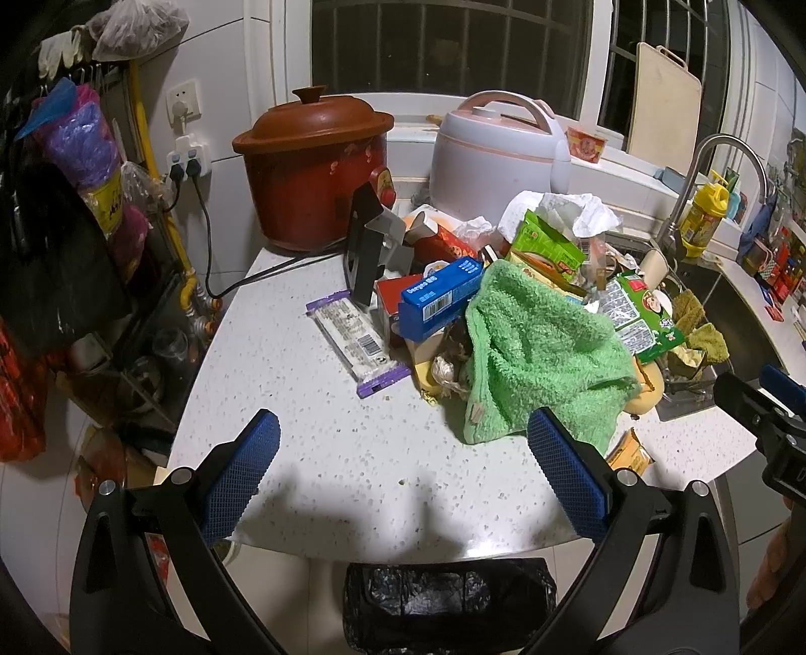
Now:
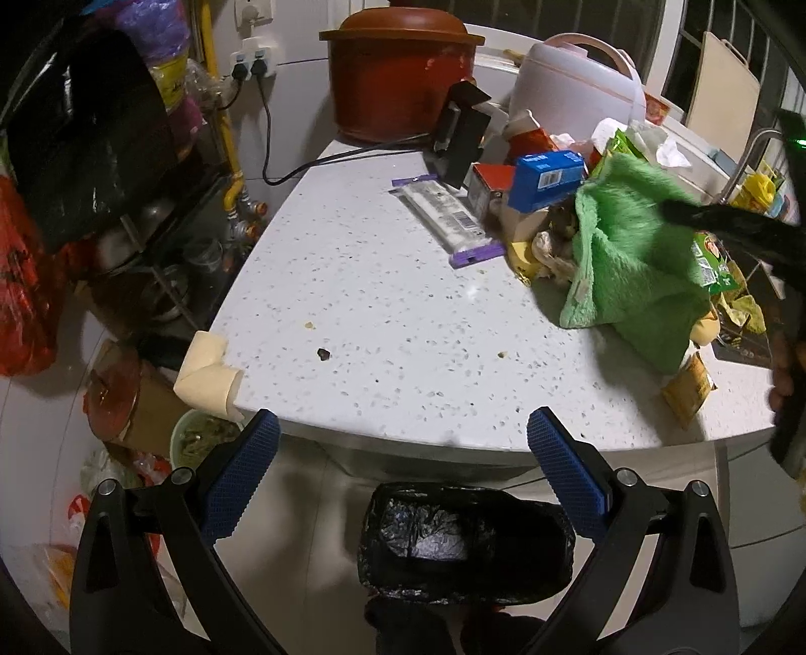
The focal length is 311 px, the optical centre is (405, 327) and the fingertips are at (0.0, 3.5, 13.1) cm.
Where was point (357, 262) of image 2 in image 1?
[276, 400]
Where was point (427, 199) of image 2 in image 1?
[336, 325]
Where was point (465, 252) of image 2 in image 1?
[369, 382]
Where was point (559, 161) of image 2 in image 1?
[449, 281]
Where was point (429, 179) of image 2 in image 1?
[341, 298]
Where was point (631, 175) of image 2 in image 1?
[519, 289]
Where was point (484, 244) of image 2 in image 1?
[389, 369]
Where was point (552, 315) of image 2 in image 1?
[458, 433]
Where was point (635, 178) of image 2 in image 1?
[524, 292]
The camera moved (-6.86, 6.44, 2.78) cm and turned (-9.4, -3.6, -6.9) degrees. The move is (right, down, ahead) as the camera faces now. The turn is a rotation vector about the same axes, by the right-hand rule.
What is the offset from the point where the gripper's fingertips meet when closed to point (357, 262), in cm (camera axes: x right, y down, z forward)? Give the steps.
Match in image 1: (276, 400)
Lens distortion: too large to triangulate
Estimated depth ≈ 25.5 cm
Right of the camera ≈ -4.0 cm
Down from the camera ≈ -5.5 cm
Offset = (right, down, depth) - fingertips = (-4.0, -5.5, 25.5) - (0.0, 3.5, 13.1) = (-4.0, -9.0, 12.4) cm
If I closed now, would that point be between the fingertips? no
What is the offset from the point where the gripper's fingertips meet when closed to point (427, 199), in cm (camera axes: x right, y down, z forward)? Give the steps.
Match in image 1: (336, 325)
Lens distortion: too large to triangulate
Estimated depth ≈ 28.3 cm
Right of the camera ≈ 2.2 cm
Down from the camera ≈ -12.5 cm
Offset = (right, down, depth) - fingertips = (2.2, -12.5, 28.3) - (0.0, 3.5, 13.1) = (2.2, -16.0, 15.2) cm
If I closed now, would that point be between the fingertips? no
